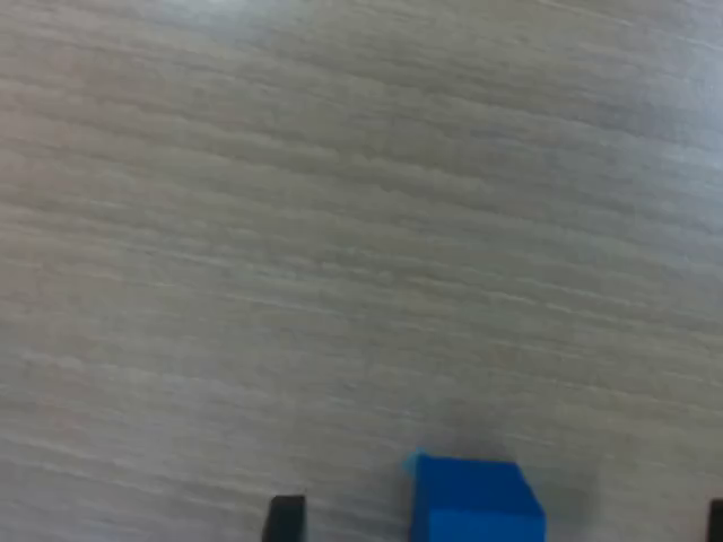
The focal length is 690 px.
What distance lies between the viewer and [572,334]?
167mm

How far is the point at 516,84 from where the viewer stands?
0.157m

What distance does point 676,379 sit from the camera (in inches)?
6.69

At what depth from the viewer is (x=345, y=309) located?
0.165m

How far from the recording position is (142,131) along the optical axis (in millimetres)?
156

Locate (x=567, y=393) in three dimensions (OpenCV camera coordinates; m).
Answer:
(0.051, 0.029, 0.170)

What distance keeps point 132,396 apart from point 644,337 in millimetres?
124

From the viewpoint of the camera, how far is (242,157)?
15.8 cm

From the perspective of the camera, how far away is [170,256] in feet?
0.529

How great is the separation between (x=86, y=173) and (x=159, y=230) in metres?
0.020

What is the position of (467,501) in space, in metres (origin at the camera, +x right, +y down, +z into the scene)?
(0.023, 0.050, 0.151)

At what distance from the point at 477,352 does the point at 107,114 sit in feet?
0.333

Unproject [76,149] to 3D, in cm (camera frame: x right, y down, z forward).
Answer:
(-6.4, -2.8, 15.7)

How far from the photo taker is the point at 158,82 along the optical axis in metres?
0.155

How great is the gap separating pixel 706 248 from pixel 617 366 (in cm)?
3.5

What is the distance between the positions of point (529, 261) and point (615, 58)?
0.049 meters

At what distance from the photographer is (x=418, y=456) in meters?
0.171
